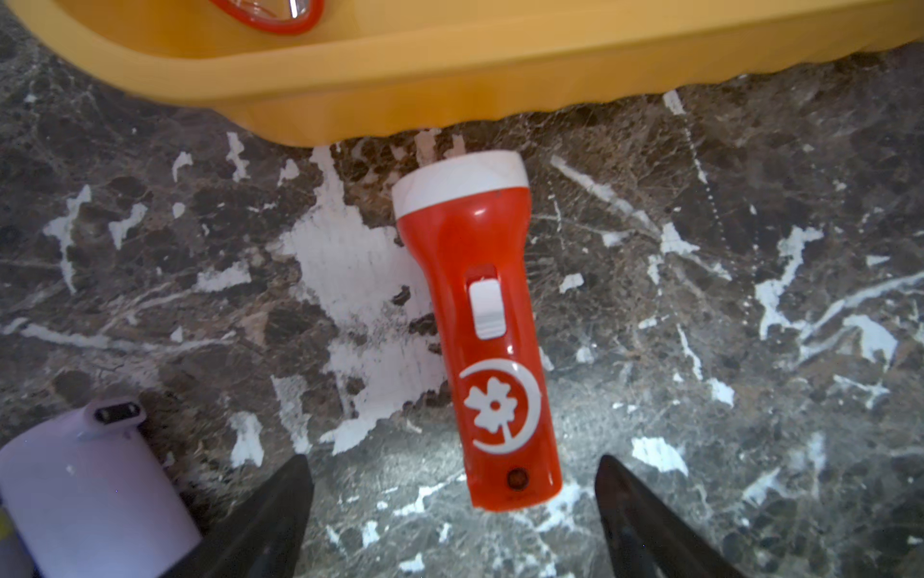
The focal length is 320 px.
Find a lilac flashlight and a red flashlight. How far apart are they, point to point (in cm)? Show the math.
Lilac flashlight: at (89, 501), depth ≈ 11.2 cm
Red flashlight: at (474, 324), depth ≈ 10.4 cm
Difference across the image ≈ 14.5 cm
Depth difference = 11.2 − 10.4 = 0.8 cm
Straight-line distance = √(difference across the image² + depth difference²) = √(14.5² + 0.8²) = 14.5 cm
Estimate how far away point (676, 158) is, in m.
0.141
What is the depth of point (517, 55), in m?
0.069
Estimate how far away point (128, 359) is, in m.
0.142
